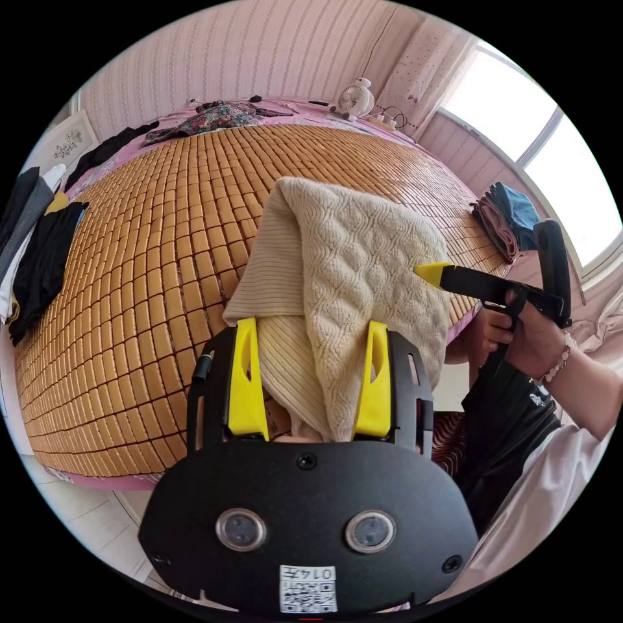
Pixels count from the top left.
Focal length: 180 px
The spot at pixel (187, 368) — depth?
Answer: 0.191 metres
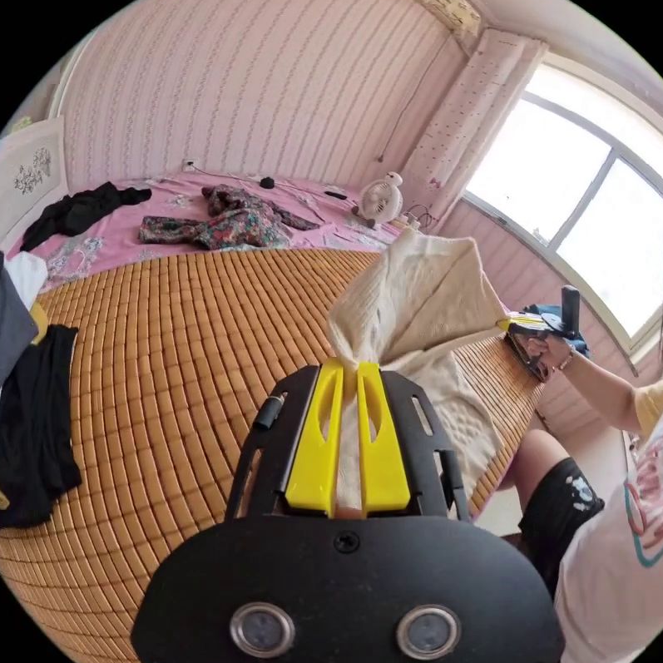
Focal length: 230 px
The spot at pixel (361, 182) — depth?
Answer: 2.216 metres
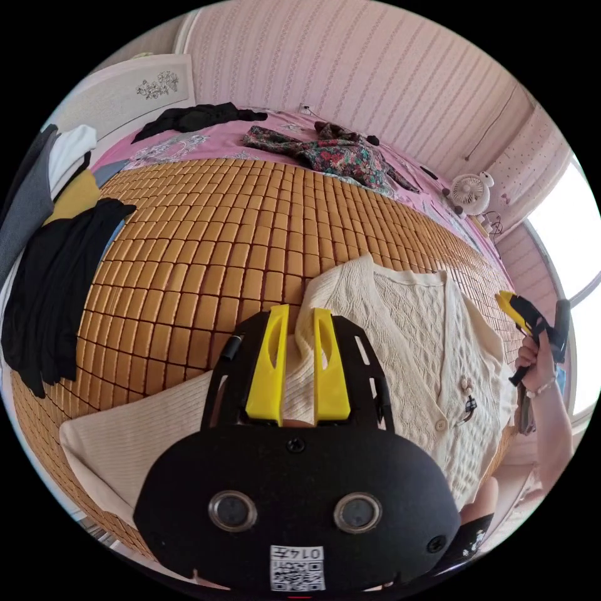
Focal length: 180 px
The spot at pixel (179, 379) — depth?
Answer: 0.170 metres
